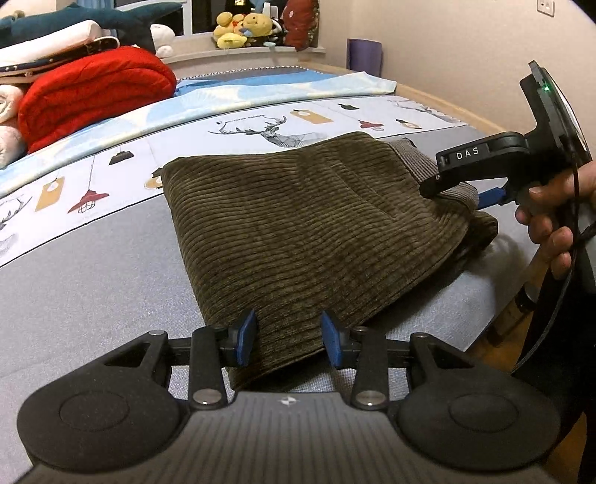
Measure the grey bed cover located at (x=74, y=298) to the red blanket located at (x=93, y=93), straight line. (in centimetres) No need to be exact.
It comes to 78 centimetres.
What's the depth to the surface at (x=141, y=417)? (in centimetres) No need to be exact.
Roughly 5 centimetres from the viewpoint.
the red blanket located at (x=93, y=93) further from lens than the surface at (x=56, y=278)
Yes
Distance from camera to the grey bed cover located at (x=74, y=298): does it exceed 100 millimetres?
Yes
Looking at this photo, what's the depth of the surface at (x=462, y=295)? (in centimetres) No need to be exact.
Looks like 24 centimetres.
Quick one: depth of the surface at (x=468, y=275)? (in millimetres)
262 millimetres from the camera.
